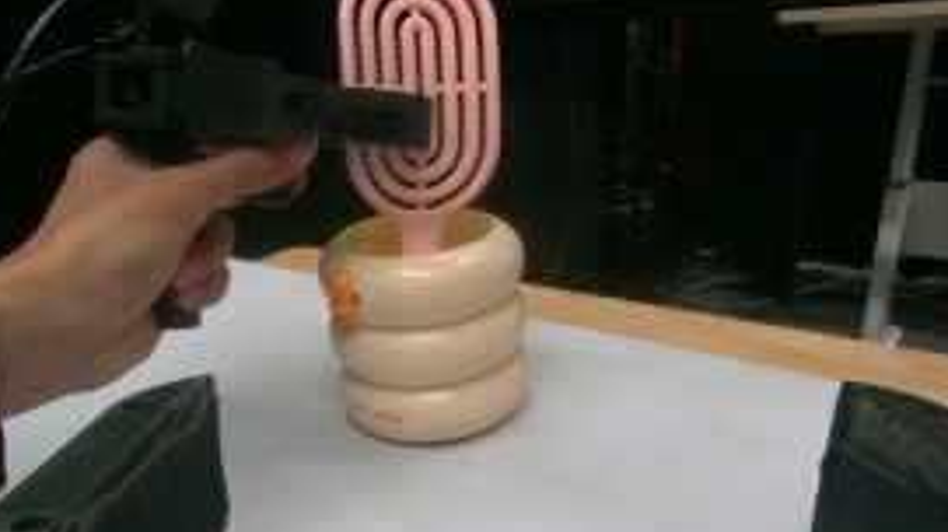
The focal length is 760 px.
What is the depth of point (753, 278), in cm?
181.0
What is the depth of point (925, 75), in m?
1.352
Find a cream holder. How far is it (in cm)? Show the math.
Pixel: (425, 309)
Edges: (335, 335), (526, 321)
Size in pixels = √((526 − 335)² + (335 − 321)²) = 192 px
Real size ≈ 9.6 cm
Distance from the camera = focal length × real size ÷ size in pixels = 760 × 9.6 ÷ 192 = 38.0 cm
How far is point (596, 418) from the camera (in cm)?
39.6
